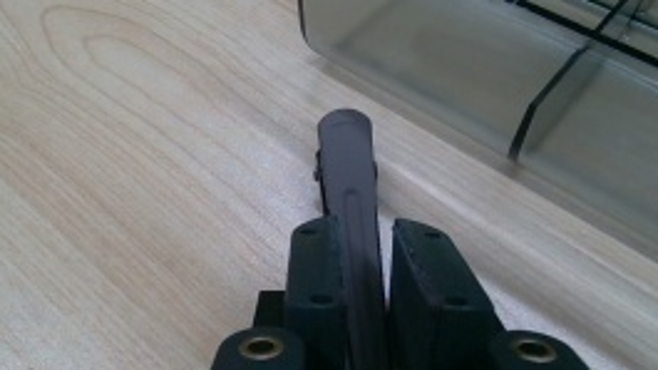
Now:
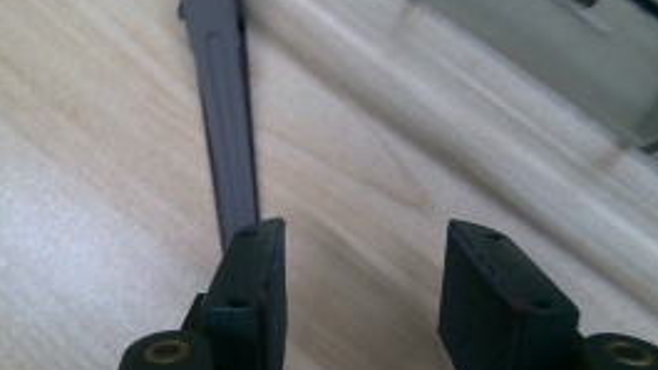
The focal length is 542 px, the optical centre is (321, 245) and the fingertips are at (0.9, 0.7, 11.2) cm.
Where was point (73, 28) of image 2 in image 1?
[182, 186]
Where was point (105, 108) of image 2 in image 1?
[201, 257]
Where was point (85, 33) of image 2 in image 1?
[194, 191]
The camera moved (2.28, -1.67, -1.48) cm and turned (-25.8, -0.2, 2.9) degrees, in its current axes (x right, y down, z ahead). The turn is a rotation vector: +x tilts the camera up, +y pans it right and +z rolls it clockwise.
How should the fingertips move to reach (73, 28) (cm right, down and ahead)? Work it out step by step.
In image 1: (182, 186)
Lens distortion: small
Corrected for the turn = (182, 186) rotated by (25.8, 0.2, -2.9) degrees = (151, -84)
Shift in y = -84 - 28 = -112 px
Pixels from centre = -84 - 245 = -329 px
Depth = (focal length * move down - pixels from centre * move ahead) / shift = (542 * (-1.67) - (-329) * (-1.48)) / (-112) = (-905.14 - 486.92) / (-112) = -1392.06 / (-112) = 12.4 cm
Right of the camera = (x - centre x) * depth / focal length = (73 - 321) * 12.4 / 542 = -5.7 cm
Down from the camera = (y - centre y) * depth / focal length = (28 - 245) * 12.4 / 542 = -5.0 cm
From the fingertips = (right, down, depth) - fingertips = (-5.7, -5.0, 12.4) - (0.9, 0.7, 11.2) = (-6.6, -5.7, 1.2) cm
Between the fingers? no
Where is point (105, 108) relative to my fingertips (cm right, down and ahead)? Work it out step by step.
In image 1: (201, 257)
Lens distortion: small
Corrected for the turn = (201, 257) rotated by (25.8, 0.2, -2.9) degrees = (186, 5)
Shift in y = 5 - 108 = -103 px
Pixels from centre = 5 - 245 = -240 px
Depth = (focal length * move down - pixels from centre * move ahead) / shift = (542 * (-1.67) - (-240) * (-1.48)) / (-103) = (-905.14 - 355.2) / (-103) = -1260.34 / (-103) = 12.2 cm
Right of the camera = (x - centre x) * depth / focal length = (105 - 321) * 12.2 / 542 = -4.9 cm
Down from the camera = (y - centre y) * depth / focal length = (108 - 245) * 12.2 / 542 = -3.1 cm
From the fingertips = (right, down, depth) - fingertips = (-4.9, -3.1, 12.2) - (0.9, 0.7, 11.2) = (-5.8, -3.8, 1.0) cm
Between the fingers? no
